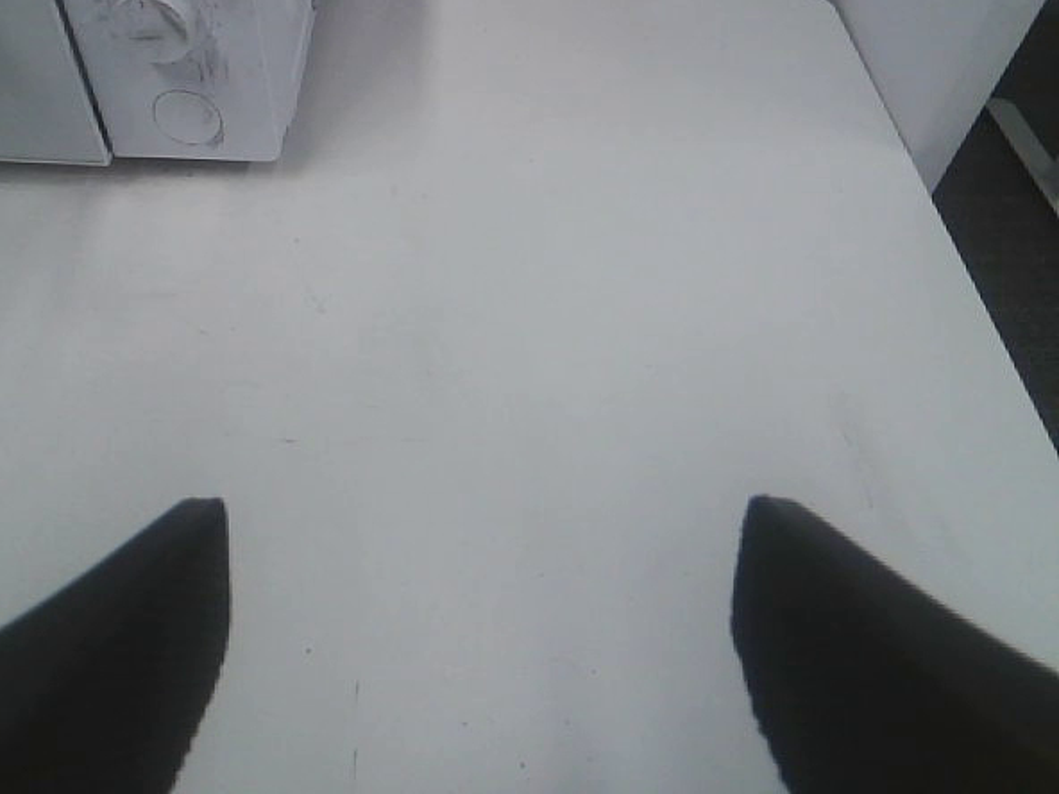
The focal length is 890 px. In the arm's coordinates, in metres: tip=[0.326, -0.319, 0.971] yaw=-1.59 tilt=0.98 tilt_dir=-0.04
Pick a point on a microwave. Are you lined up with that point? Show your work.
Microwave: at (185, 27)
Going straight down, the gripper lands: below the image
Gap right in the image ≈ -0.133 m
Gap up in the image ≈ 0.322 m
Image right, in the arm's axes = (cos(yaw), sin(yaw)) = (cos(-1.59), sin(-1.59)) = (-0.019, -1.000)
Image up, in the arm's axes = (-sin(yaw), cos(yaw)) = (1.000, -0.019)
Move = gap right × image right + gap up × image up = -0.133 × (-0.019, -1.000) + 0.322 × (1.000, -0.019) = (0.325, 0.127) m
Target = tip + move = (0.326, -0.319) + (0.325, 0.127) = (0.651, -0.192) m
Length of the move = √(0.325² + 0.127²) = 0.349 m
Lined up (within 0.02 m)? 0.349 ≥ 0.02, so no
